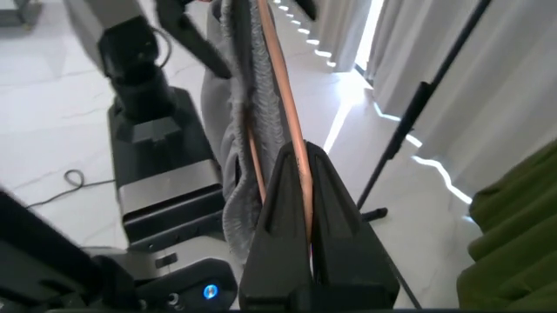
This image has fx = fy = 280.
Q1. Let me know the depth of the spot at pixel <173, 242>. Round it.
A1. 38 cm.

Q2. If I'm looking through this camera, how far away is the spot at pixel <550, 205>? Round it.
A2. 57 cm.

Q3. Which has the larger distance to the camera, the spot at pixel <42, 35> or the spot at pixel <403, 42>?
A3. The spot at pixel <42, 35>.

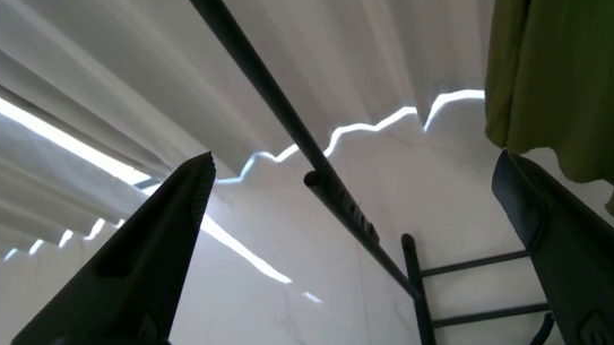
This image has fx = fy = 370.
Q4. Let me know the depth of the spot at pixel <309, 334>. Round it.
A4. 113 cm.

Q5. If I'm looking through this camera, how far away is the spot at pixel <105, 141>? Round it.
A5. 139 cm.

Q6. Which has the larger distance to the camera, the spot at pixel <424, 249> or the spot at pixel <532, 24>?
A6. The spot at pixel <424, 249>.

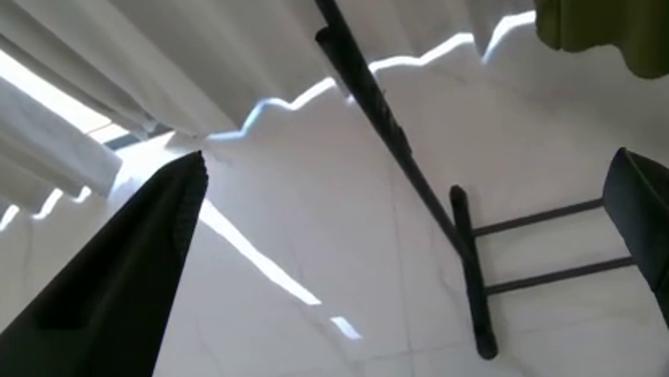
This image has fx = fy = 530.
Q7. Let me know the depth of the spot at pixel <582, 110>. Round it.
A7. 124 cm.

Q8. If I'm looking through this camera, how far away is the spot at pixel <606, 237>? Round it.
A8. 107 cm.

Q9. Which has the larger distance to the camera, the spot at pixel <18, 351> or the spot at pixel <26, 115>?
A9. The spot at pixel <26, 115>.

